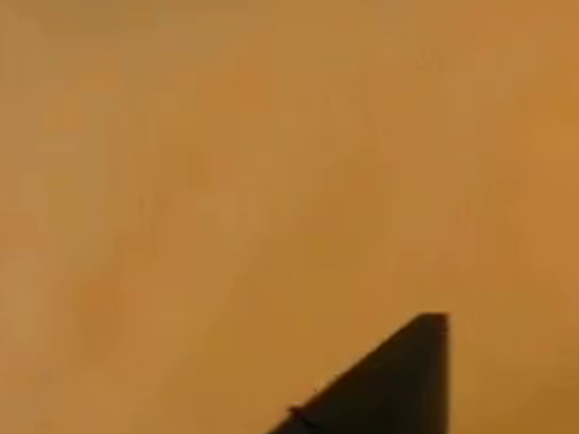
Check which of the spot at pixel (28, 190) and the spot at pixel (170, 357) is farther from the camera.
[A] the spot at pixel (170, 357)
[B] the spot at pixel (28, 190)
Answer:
B
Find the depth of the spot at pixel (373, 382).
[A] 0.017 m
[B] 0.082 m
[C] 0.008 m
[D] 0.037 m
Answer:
B
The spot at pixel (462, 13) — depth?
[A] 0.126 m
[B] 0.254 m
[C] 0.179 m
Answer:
C
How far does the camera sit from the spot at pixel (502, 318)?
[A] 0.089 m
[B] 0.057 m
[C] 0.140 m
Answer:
C
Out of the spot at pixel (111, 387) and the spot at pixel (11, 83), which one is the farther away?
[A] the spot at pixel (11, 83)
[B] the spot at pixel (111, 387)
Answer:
A
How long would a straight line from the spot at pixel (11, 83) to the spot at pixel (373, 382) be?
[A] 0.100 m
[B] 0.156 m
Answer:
B
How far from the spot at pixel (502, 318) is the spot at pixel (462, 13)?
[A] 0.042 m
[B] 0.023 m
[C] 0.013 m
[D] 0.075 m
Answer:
D
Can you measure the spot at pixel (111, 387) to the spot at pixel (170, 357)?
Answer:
0.012 m
